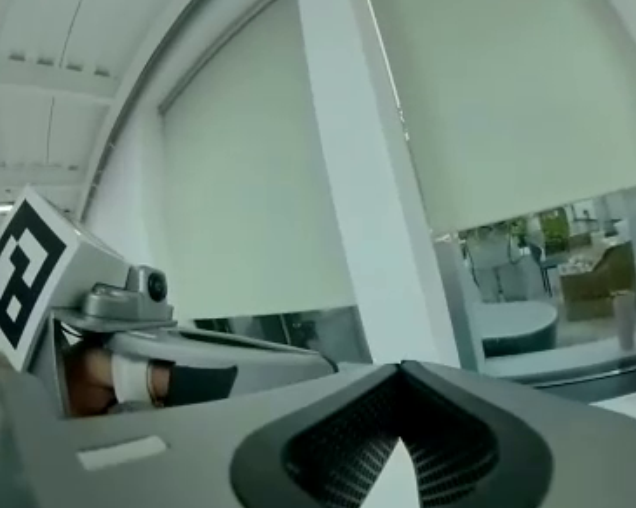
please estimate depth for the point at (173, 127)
185.7 centimeters
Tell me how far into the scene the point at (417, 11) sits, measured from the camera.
65.4 centimeters
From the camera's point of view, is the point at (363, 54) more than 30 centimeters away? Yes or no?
yes
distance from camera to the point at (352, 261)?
75.7 centimeters
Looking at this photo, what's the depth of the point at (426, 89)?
68.1 centimeters
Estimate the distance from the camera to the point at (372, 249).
71.7 centimeters
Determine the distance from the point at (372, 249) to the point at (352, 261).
7.2 centimeters
